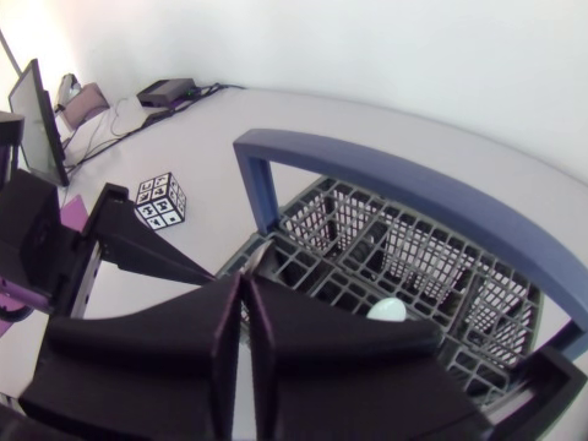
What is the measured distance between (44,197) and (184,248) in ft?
0.959

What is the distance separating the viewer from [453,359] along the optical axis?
0.417 feet

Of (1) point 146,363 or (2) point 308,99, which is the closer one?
(1) point 146,363

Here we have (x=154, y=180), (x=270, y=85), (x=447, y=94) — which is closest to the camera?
(x=154, y=180)

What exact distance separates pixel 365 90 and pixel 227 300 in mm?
580

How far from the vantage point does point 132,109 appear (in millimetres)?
874

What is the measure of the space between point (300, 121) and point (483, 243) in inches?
20.23

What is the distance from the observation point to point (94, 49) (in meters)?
1.126

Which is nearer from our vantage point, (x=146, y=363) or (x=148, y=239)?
(x=146, y=363)

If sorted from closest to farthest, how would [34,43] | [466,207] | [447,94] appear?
[466,207] < [447,94] < [34,43]

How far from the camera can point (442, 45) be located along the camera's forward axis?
0.365 meters

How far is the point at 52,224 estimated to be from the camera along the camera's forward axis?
10.9 cm

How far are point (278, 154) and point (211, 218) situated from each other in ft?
0.998

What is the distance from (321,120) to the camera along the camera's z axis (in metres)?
0.532

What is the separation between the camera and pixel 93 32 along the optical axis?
3.218ft

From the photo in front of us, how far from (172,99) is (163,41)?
29.5cm

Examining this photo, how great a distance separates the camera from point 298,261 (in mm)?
193

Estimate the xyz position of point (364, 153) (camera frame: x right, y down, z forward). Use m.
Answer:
(0.028, -0.026, 0.105)

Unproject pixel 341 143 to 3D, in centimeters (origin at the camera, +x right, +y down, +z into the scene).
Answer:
(2.1, -3.2, 11.4)

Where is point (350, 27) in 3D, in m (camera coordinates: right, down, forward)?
(0.127, -0.370, 0.442)

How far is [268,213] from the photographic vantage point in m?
0.199

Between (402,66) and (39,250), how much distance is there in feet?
1.898

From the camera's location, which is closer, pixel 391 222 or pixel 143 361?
pixel 143 361
